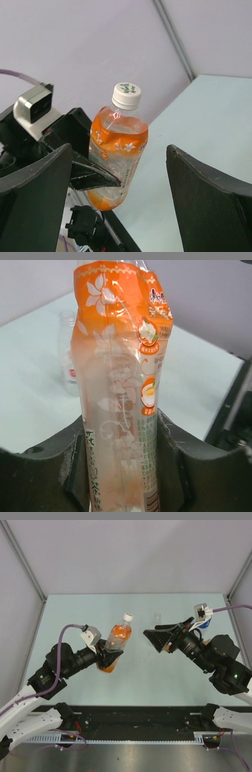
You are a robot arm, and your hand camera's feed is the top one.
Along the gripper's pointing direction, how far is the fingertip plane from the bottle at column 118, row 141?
2.0 in.
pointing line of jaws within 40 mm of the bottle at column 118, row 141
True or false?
False.
